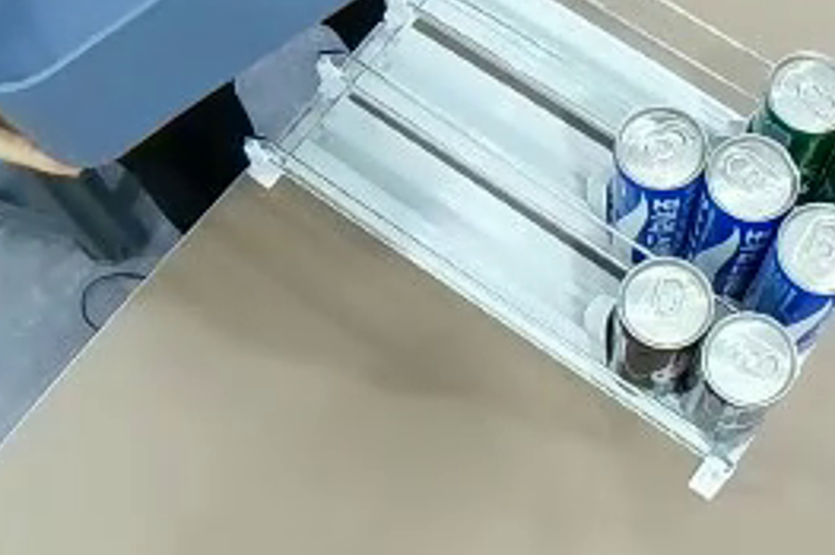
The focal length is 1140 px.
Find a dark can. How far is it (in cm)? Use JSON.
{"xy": [665, 309], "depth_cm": 60.1}
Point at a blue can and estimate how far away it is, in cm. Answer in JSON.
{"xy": [814, 261], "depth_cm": 58.7}
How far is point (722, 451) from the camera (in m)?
0.68
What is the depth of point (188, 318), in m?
0.74
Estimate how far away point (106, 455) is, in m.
0.72
